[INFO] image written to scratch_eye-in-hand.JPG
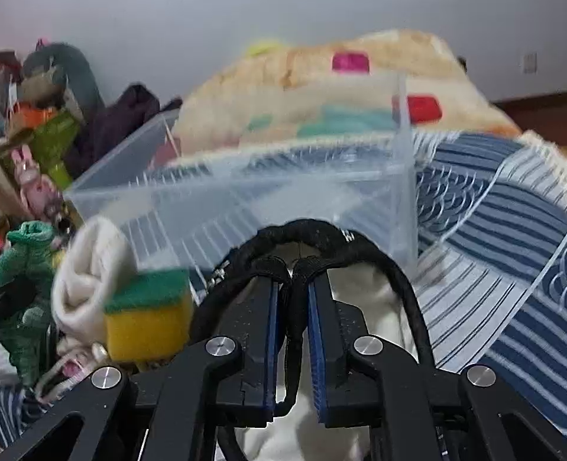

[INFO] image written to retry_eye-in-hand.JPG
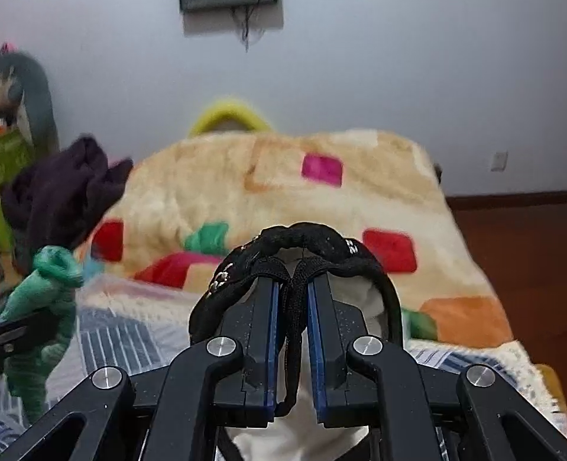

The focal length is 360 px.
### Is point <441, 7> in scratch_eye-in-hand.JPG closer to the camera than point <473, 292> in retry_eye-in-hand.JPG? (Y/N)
N

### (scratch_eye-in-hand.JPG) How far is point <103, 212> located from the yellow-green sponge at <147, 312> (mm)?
129 millimeters

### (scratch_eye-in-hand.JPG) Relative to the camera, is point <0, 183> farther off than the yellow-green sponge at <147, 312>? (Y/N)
Y

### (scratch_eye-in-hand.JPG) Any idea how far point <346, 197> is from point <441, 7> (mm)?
1576 millimeters

